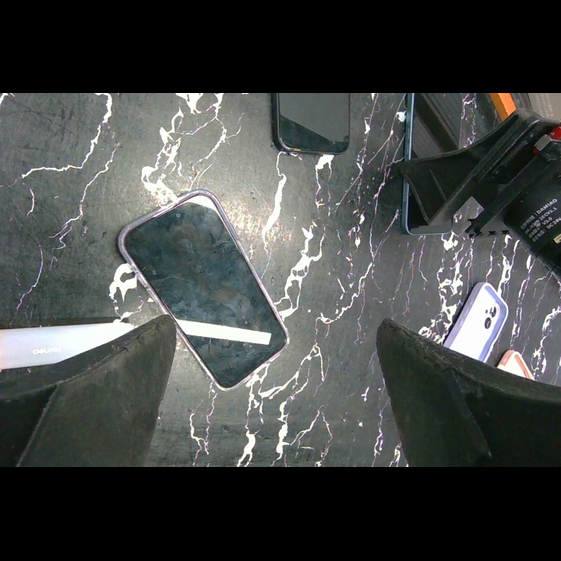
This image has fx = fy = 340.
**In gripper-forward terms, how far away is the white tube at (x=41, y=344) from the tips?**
The along-axis distance from the fingertips to the white tube at (x=41, y=344) works out to 1.9 centimetres.

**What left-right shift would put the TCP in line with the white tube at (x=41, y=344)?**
The left-right offset of the white tube at (x=41, y=344) with respect to the end effector is 14.4 centimetres left.

